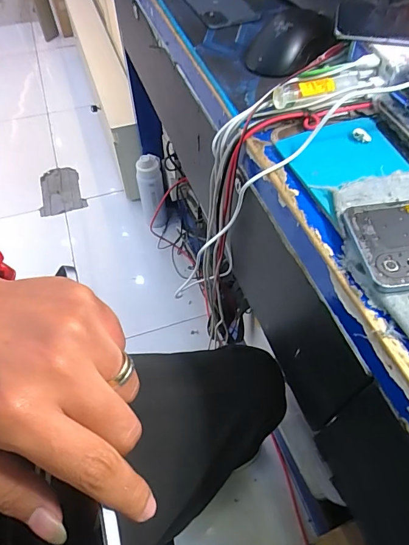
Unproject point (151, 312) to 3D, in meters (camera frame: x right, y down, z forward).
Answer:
(-0.164, 0.124, 1.211)

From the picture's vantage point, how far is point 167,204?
4.664 ft

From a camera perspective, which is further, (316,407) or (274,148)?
(316,407)

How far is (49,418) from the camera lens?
0.16 m

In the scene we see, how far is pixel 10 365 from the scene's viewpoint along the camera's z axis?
166 mm

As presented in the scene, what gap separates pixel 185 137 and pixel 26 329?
3.107 feet

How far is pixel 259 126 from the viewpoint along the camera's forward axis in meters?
0.38

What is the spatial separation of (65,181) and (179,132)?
2.282 feet

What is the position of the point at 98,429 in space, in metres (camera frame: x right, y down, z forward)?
(-0.047, 0.070, 0.173)

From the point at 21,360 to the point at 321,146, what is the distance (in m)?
0.30

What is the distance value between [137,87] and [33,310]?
0.96 m

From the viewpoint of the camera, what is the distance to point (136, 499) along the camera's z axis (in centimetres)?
17.7

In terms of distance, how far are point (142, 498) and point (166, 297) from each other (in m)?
1.06

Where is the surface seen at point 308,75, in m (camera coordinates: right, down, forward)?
(0.106, -0.200, 0.395)

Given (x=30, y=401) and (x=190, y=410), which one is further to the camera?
(x=190, y=410)

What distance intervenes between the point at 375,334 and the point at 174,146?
0.94m

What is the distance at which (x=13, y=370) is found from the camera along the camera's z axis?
0.540ft

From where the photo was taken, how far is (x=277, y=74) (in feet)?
1.45

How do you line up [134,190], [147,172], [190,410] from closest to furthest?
1. [190,410]
2. [147,172]
3. [134,190]

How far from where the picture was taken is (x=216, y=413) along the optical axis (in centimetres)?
43.2

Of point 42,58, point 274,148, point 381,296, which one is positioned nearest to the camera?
point 381,296

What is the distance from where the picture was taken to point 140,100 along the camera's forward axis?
1.04m

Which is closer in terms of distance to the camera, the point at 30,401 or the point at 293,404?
the point at 30,401
